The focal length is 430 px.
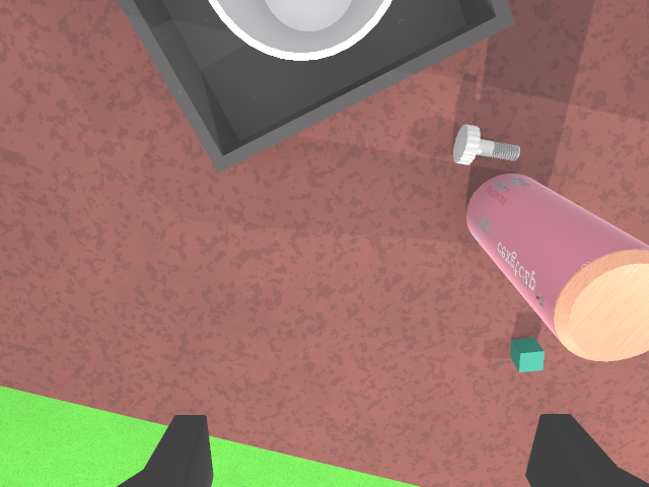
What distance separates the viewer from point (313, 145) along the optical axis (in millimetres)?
283

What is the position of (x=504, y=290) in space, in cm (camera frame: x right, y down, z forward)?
(13.4, 3.5, 32.2)

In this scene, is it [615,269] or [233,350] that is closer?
[615,269]

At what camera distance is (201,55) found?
0.26 m

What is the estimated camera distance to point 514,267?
217mm

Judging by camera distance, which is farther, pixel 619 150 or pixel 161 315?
pixel 161 315

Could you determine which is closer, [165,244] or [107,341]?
[165,244]

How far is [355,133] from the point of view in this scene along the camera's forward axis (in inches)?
11.00

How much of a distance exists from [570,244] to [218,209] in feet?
0.70

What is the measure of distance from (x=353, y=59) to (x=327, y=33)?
3.7 cm

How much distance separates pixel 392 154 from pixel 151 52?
0.15 meters

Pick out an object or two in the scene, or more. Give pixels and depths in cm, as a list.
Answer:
- cube (526, 354): 32.2 cm
- bolt (475, 145): 25.8 cm
- can (566, 266): 17.9 cm

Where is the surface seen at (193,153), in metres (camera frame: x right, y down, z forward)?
(-0.087, -0.059, 0.286)

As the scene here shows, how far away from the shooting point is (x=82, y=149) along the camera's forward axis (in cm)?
28.6

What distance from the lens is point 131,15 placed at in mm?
209

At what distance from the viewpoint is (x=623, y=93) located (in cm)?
26.8

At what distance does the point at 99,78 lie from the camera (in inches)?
10.57

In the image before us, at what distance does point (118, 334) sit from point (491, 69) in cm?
32.8
